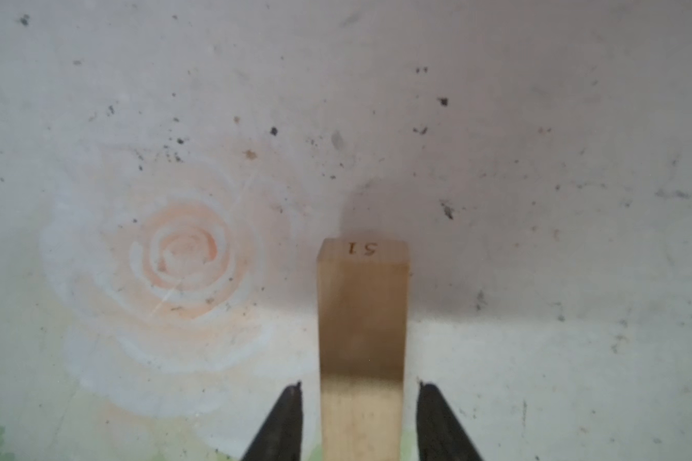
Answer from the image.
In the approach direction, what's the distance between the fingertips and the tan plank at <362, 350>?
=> Roughly 1.1 centimeters ahead of the tips.
